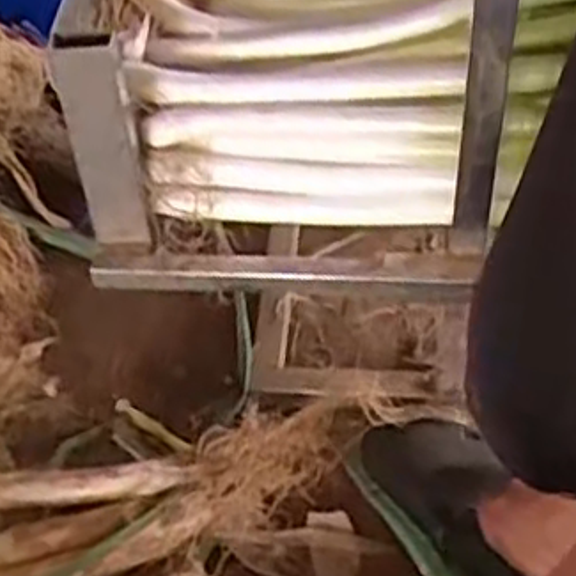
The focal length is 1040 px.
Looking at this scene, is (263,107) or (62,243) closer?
(263,107)

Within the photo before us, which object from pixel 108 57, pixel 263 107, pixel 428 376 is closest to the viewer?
pixel 108 57

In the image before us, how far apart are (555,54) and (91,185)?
0.340 metres

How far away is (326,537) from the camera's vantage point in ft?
2.811

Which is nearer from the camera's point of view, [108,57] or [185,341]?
[108,57]

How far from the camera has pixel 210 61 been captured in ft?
2.522

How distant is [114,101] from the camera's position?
69.9 cm

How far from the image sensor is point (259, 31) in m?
0.774

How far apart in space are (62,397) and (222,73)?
35.0 cm

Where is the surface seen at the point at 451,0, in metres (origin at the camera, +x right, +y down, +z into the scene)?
(0.114, -0.200, 0.719)

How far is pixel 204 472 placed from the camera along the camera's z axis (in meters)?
0.798

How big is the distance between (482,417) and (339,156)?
0.211m

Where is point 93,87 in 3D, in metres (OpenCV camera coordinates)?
(-0.127, -0.131, 0.682)

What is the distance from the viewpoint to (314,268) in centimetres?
76.3

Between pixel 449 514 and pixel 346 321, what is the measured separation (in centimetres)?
25.8

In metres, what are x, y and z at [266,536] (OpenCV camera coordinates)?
(-0.017, 0.200, 0.844)

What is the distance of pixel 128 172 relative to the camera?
745 mm

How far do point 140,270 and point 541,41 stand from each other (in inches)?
13.04

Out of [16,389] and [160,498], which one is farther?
[16,389]

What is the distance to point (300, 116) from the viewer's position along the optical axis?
0.727 meters

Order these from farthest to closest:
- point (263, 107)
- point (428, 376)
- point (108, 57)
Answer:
point (428, 376) > point (263, 107) > point (108, 57)

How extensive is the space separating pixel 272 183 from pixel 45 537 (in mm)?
330

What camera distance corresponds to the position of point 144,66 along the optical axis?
75.2cm
